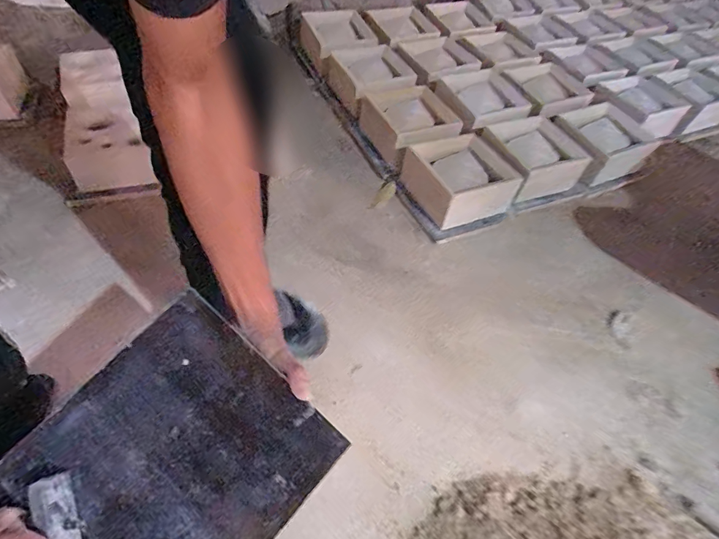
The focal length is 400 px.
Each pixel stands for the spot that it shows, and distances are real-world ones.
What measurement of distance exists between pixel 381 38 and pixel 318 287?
2.931ft

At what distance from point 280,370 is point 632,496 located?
0.604 meters

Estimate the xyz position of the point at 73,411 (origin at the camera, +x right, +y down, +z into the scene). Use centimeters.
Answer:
(-27.6, 13.7, 38.2)

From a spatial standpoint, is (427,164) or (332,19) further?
(332,19)

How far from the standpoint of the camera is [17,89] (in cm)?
104.0

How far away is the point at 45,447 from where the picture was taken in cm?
37.1

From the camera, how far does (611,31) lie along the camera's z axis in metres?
1.485

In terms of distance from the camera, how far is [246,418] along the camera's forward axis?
0.391m

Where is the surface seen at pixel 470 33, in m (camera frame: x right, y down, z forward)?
(0.395, -0.842, 1.418)

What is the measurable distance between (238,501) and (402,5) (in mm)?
1595

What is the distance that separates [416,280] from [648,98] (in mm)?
1062

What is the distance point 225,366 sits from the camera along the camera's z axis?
408 mm

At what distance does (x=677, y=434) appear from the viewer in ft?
2.319

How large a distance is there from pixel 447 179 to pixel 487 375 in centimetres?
43.1

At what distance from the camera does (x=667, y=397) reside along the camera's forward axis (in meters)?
0.748

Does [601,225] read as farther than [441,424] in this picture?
Yes

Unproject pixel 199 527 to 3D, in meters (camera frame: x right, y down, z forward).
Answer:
(-0.146, 0.235, 0.362)

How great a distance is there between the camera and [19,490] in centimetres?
37.2

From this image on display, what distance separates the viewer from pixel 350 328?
797 mm

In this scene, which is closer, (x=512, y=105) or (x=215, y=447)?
(x=215, y=447)

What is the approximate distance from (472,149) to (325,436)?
0.808 metres

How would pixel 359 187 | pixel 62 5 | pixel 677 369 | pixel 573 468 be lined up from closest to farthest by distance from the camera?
1. pixel 573 468
2. pixel 677 369
3. pixel 359 187
4. pixel 62 5

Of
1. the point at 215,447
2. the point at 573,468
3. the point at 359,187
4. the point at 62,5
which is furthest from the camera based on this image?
the point at 62,5
